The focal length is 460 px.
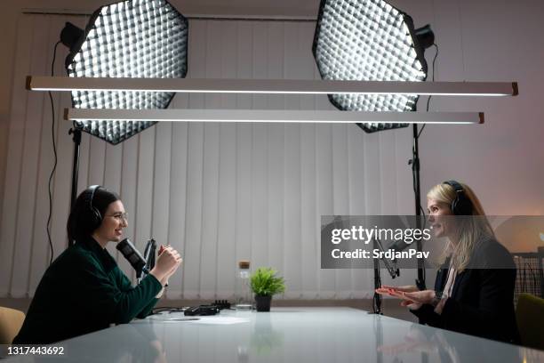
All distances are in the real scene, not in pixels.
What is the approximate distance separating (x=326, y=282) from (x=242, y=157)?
1.04 m

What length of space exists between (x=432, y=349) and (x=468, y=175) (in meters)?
2.58

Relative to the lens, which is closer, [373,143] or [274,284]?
[274,284]

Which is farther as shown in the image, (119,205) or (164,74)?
(164,74)

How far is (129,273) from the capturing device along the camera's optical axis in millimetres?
3098

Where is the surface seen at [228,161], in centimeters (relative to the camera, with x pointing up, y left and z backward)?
(14, 30, -324)

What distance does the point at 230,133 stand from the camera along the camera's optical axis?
3.28m

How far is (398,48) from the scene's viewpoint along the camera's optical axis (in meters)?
1.86

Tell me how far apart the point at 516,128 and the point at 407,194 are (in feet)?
3.19

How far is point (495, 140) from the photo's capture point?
3.32 m

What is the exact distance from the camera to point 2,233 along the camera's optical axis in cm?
312

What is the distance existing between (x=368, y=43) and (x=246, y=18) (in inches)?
70.3

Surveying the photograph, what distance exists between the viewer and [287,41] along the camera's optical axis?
11.2 feet

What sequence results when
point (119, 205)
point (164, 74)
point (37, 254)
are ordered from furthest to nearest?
point (37, 254) > point (164, 74) > point (119, 205)

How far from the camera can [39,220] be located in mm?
3146

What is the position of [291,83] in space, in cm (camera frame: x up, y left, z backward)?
(36, -7, -170)

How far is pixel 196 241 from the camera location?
313cm

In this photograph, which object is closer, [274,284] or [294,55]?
[274,284]

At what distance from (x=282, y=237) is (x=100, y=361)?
93.6 inches

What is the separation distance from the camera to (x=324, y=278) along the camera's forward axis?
122 inches

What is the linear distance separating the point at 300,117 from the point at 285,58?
4.59 feet

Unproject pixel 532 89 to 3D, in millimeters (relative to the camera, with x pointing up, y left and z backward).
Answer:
(682, -1928, -3422)

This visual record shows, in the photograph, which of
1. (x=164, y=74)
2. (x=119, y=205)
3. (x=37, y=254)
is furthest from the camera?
(x=37, y=254)
